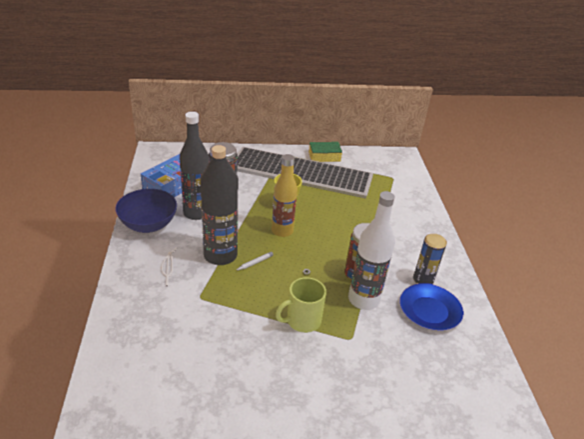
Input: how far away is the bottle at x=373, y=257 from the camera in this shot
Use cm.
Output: 118 centimeters.
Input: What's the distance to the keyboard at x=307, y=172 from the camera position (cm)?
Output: 169 centimeters.
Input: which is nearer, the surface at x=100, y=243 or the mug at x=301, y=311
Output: The mug at x=301, y=311.
